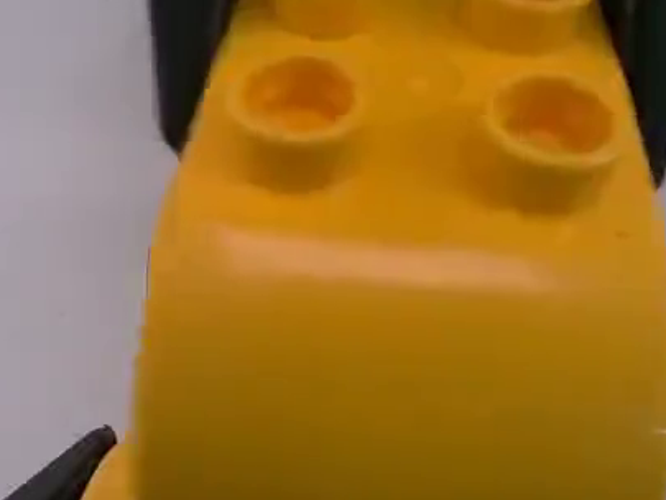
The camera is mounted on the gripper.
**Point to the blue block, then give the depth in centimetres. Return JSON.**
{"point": null, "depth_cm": null}

**Find the curved yellow block. Give the pixel, then the depth in centimetres. Return JSON.**
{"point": [408, 403], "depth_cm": 3.9}

